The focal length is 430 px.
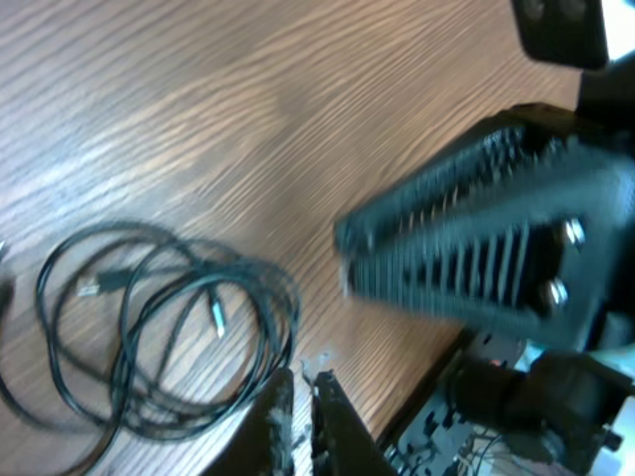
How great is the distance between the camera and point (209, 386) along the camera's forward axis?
1.132 feet

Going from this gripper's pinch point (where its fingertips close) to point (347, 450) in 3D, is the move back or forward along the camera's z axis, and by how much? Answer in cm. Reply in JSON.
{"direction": "back", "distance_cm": 3.5}

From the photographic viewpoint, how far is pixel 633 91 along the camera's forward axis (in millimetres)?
137

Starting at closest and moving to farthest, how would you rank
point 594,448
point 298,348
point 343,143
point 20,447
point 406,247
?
1. point 406,247
2. point 20,447
3. point 594,448
4. point 298,348
5. point 343,143

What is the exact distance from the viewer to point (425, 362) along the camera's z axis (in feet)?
1.508

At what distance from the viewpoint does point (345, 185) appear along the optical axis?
42.3cm

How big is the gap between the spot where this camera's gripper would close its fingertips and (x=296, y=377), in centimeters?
30.4

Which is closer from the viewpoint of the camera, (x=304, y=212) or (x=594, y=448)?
(x=594, y=448)

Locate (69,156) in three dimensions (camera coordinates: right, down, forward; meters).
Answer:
(-0.179, -0.059, 0.304)

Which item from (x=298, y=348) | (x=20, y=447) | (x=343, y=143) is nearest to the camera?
(x=20, y=447)

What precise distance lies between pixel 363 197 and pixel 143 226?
0.209 m

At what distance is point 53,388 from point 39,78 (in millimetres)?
217

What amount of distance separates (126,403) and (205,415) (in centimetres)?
6.3

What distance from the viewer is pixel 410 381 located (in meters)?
0.449

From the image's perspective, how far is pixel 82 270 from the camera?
30.5cm

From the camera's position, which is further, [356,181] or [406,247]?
[356,181]

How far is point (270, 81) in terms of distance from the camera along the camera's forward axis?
38.8 centimetres

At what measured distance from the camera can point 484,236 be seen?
125 millimetres

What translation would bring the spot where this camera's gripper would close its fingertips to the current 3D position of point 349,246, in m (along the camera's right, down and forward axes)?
(0.014, -0.031, 0.056)

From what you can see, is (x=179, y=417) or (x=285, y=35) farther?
(x=285, y=35)

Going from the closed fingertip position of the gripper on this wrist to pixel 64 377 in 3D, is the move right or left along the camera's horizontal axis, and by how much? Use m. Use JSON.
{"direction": "left", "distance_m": 0.174}

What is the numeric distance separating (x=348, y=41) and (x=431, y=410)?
0.378 meters

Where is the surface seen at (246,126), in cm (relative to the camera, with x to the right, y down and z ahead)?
(-6.2, -9.8, 37.5)

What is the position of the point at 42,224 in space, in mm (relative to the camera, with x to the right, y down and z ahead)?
(-192, -10, 294)

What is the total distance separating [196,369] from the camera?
1.118ft

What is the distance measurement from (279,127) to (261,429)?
350 mm

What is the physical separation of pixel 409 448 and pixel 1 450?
332 mm
